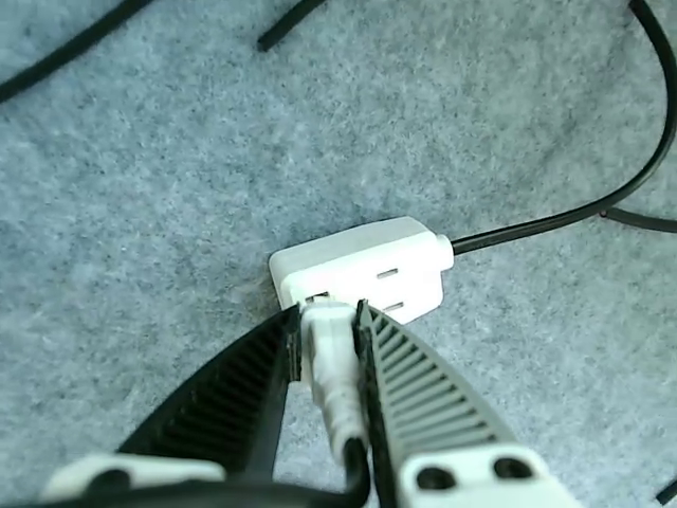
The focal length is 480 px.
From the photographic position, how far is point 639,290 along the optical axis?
0.666ft

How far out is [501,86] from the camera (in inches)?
6.06

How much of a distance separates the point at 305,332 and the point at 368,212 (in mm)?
48

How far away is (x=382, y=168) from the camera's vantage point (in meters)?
0.150

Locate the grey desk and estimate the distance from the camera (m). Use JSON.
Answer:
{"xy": [160, 159], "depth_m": 0.129}

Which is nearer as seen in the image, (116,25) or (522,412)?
(116,25)

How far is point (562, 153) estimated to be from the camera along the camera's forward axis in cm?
16.9

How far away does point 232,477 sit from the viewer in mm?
73

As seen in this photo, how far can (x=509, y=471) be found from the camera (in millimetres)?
75

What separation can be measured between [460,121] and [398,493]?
4.61 inches

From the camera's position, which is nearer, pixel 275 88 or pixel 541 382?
pixel 275 88

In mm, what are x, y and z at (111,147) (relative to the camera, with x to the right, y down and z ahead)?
(-59, -28, 124)

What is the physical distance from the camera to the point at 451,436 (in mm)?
83

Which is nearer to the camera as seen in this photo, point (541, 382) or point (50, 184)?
point (50, 184)

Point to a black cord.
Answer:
(550, 221)

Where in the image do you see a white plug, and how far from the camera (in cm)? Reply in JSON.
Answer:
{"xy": [333, 365], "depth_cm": 11.2}

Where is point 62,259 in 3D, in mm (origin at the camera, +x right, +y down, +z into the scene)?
(-74, 1, 129)

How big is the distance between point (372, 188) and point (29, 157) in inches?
3.67

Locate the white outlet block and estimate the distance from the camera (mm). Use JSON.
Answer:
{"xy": [365, 266], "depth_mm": 137}

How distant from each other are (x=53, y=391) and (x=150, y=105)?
0.284 feet

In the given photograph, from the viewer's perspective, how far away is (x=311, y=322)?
0.404 ft
